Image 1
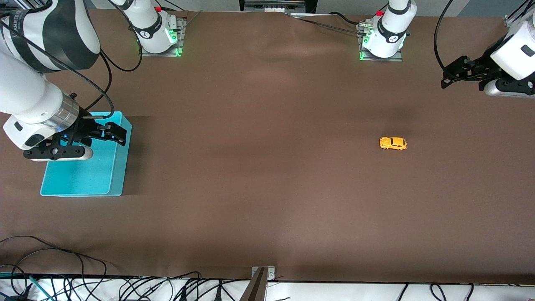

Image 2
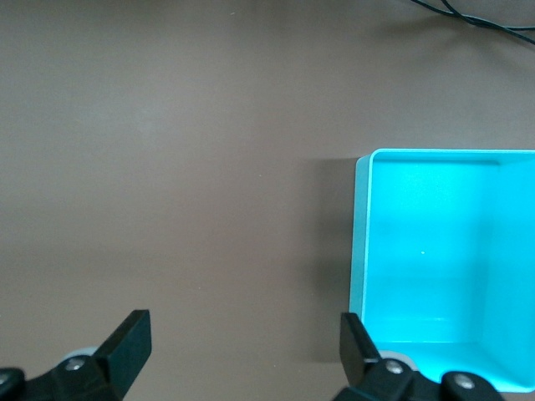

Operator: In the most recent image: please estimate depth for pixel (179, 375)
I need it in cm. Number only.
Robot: 54.3
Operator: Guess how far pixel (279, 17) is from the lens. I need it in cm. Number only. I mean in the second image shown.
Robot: 47.4
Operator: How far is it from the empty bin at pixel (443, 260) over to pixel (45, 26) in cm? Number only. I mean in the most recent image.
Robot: 70.9
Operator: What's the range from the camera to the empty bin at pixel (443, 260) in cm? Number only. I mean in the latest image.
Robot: 51.5
